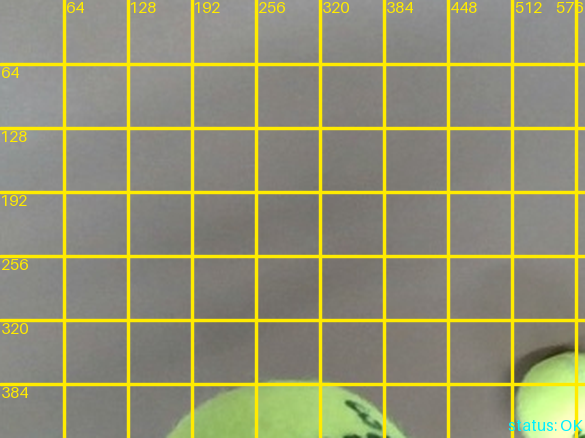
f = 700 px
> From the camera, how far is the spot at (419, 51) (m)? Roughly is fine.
Roughly 0.40 meters.
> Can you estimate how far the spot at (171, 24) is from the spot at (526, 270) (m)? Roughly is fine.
Roughly 0.26 meters.
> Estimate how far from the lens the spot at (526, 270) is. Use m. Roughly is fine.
Roughly 0.43 meters.
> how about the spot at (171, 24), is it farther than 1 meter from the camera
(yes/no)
No.
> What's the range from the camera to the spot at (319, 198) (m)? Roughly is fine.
Roughly 0.44 meters.
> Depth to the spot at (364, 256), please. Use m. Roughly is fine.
Roughly 0.45 meters.
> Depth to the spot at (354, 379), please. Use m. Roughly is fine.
Roughly 0.48 meters.
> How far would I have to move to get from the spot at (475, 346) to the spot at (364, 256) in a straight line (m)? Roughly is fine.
Roughly 0.10 meters.
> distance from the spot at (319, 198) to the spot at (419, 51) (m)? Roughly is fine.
Roughly 0.11 meters.
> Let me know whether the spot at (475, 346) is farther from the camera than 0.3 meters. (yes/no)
Yes.
